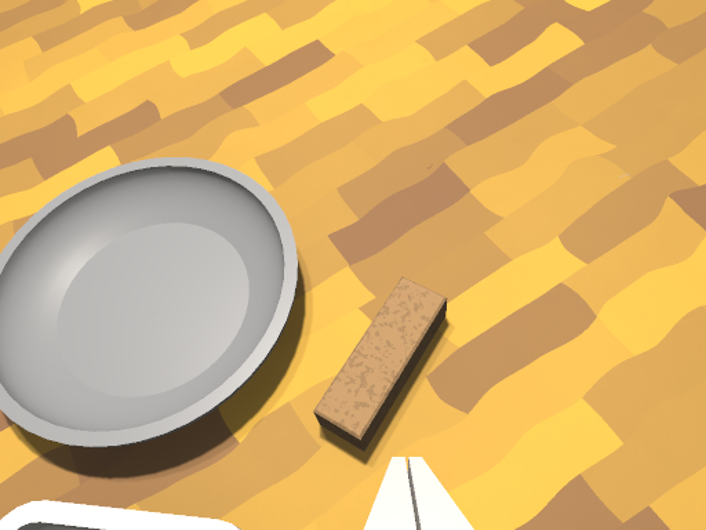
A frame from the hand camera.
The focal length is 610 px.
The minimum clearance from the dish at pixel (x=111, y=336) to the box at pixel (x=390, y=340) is 0.022 m.
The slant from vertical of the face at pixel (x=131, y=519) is 90 deg.
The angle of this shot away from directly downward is 32 deg.
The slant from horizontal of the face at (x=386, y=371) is 0 deg.
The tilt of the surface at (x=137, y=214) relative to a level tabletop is 30 deg.
